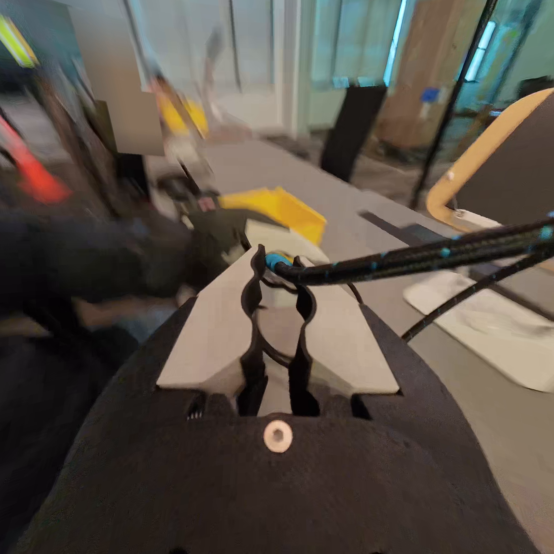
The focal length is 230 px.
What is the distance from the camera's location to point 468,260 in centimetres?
5.6

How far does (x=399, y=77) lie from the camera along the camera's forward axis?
10.416 feet

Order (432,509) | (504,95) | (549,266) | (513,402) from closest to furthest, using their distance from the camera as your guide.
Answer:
(432,509), (549,266), (513,402), (504,95)

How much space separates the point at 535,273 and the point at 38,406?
865 mm

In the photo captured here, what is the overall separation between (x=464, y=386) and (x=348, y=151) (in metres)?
1.217

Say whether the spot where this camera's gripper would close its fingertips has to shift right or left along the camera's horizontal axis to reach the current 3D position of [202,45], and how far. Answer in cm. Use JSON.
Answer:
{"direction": "left", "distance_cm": 121.4}

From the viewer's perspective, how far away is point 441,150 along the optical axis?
3671mm

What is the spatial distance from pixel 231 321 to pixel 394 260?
0.056m

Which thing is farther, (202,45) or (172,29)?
(202,45)

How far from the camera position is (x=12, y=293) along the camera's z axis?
29.4 cm

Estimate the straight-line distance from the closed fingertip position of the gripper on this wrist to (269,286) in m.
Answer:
0.081

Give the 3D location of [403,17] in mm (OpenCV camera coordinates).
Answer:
(2350, -4815, 4317)

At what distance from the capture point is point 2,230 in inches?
10.94

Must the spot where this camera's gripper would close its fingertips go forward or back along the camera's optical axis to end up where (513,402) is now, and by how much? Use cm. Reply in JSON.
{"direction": "forward", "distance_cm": 16.1}

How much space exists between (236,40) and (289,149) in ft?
6.358

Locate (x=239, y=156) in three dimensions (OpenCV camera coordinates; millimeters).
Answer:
(-214, -681, 1313)

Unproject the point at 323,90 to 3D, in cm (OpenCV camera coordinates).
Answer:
(94.1, -376.5, 469.1)

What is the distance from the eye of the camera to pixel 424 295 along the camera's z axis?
0.466 meters

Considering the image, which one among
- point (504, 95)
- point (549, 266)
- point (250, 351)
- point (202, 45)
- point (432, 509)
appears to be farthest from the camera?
point (504, 95)

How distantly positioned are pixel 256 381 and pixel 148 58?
507.5 cm

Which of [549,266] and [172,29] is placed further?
[172,29]

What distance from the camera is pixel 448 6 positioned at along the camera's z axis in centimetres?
251.1

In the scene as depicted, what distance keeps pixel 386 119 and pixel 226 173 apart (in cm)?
366.2

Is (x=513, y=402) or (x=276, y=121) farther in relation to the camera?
(x=276, y=121)

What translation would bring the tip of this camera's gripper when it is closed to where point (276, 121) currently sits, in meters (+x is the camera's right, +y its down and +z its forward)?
(-0.016, -3.264, 4.753)

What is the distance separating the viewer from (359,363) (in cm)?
7.0

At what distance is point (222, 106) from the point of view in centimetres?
434.8
